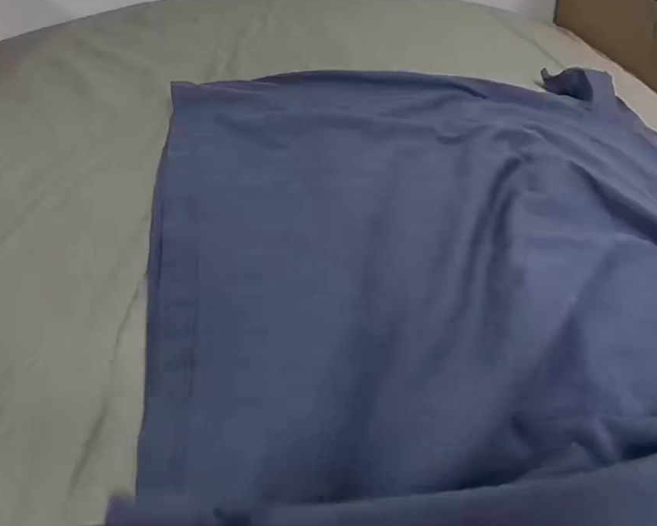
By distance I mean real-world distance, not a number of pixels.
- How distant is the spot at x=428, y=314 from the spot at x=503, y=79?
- Approx. 43.9 centimetres
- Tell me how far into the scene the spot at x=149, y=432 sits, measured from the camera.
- Approx. 15.7 centimetres
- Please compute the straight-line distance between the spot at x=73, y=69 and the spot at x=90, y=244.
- Approx. 42.6 centimetres
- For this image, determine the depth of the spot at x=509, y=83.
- Approx. 51.3 centimetres
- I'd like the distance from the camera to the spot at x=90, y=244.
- Approx. 23.7 centimetres
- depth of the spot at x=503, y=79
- Approx. 52.4 centimetres
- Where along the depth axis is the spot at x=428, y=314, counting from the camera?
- Approx. 21.9 centimetres
